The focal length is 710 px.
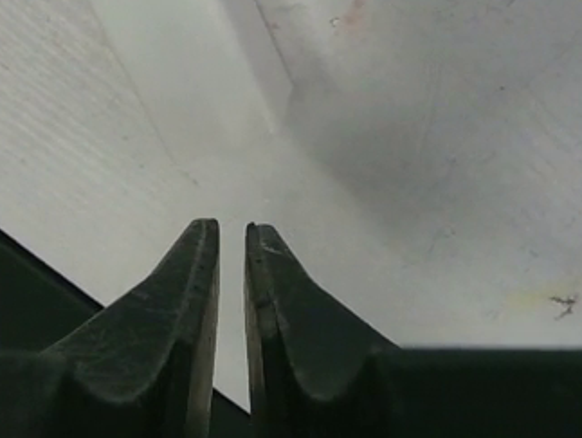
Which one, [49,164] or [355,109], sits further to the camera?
[49,164]

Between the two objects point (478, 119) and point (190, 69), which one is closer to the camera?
point (190, 69)

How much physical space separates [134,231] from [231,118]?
2.71 inches

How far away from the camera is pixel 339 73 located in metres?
0.174

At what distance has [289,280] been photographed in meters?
0.108

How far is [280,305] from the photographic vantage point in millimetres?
97

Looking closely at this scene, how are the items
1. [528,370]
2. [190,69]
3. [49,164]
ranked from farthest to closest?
1. [49,164]
2. [190,69]
3. [528,370]

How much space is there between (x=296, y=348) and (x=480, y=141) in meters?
0.114

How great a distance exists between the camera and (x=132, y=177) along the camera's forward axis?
201mm

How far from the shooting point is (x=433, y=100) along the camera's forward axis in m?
0.175

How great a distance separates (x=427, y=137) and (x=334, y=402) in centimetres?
14.3

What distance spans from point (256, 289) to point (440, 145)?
3.54 inches

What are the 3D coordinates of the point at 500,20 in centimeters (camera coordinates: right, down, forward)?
(4.8, -4.5, 16.2)

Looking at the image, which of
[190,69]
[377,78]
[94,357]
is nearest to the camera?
[94,357]

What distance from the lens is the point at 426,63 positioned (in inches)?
6.70

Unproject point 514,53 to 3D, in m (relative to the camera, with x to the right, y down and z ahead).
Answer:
(0.052, -0.039, 0.166)

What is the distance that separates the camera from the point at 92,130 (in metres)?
0.194

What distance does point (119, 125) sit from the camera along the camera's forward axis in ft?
0.628

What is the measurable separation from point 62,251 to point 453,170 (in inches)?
4.75

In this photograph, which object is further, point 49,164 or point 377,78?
point 49,164

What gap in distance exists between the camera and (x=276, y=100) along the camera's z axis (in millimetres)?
166

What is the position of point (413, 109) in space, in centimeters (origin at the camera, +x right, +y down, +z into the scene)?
(3.0, -2.7, 17.7)
